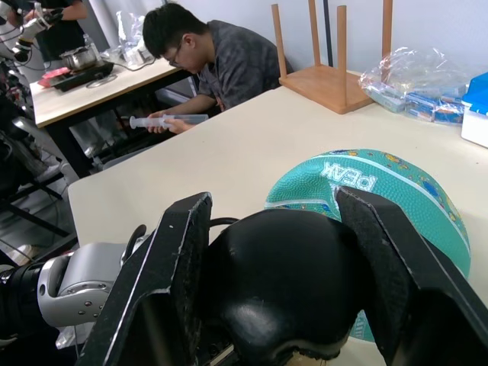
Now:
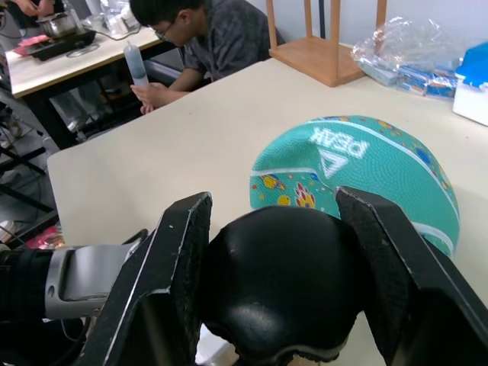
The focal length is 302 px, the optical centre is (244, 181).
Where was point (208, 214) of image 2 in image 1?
on the gripper
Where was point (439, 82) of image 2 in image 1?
[447, 109]
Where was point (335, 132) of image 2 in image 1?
[345, 167]
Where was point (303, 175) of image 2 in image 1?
[315, 206]
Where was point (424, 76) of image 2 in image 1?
[431, 103]
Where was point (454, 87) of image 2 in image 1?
[462, 113]
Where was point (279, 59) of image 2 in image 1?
[289, 87]
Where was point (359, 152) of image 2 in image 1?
[368, 186]
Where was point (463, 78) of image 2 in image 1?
[470, 105]
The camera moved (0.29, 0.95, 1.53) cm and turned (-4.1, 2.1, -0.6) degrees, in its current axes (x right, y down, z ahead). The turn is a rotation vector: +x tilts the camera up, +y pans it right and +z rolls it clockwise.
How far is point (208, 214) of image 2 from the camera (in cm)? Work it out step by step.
Match in image 1: it moves with the camera, so can't triangulate
Depth by eye ≈ 9.3 cm
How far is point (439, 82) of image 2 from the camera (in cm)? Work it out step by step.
Match in image 1: (447, 109)
Lens distortion: small
Without the rotation = (447, 109) rotated by (4.1, -2.1, 0.6) degrees = (436, 90)
Shift in y = 90 - 82 = 8 px, too small to triangulate
Depth by eye ≈ 52.5 cm
